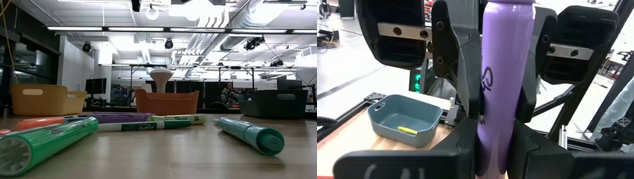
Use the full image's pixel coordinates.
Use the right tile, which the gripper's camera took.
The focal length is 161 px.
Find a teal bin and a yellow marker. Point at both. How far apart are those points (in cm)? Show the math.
Teal bin: pixel (406, 119), depth ≈ 61.4 cm
Yellow marker: pixel (407, 130), depth ≈ 53.5 cm
Gap across the image ≈ 4.4 cm
Depth gap = 61.4 − 53.5 = 7.9 cm
Total distance = √(gap across the image² + depth gap²) = √(4.4² + 7.9²) = 9.0 cm
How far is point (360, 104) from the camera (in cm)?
62.1
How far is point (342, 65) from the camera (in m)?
2.94
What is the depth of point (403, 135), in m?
0.49
